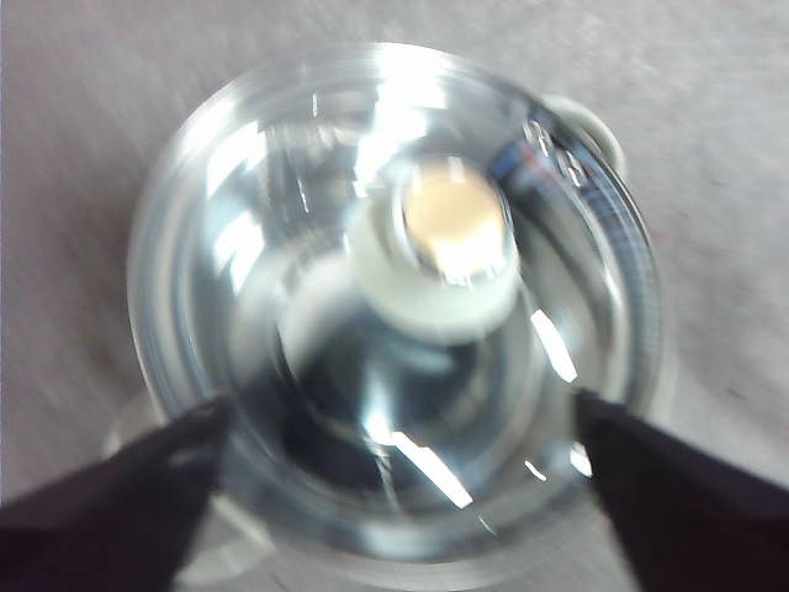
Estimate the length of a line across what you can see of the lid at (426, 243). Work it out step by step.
Physical span ≈ 23.5 cm
Edge pixels: (259, 516), (520, 92)
Span in the image = √((520 − 259)² + (516 − 92)²) = 498 px
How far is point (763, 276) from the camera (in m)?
0.467
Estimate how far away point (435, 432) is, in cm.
32.3
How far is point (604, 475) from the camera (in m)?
0.116
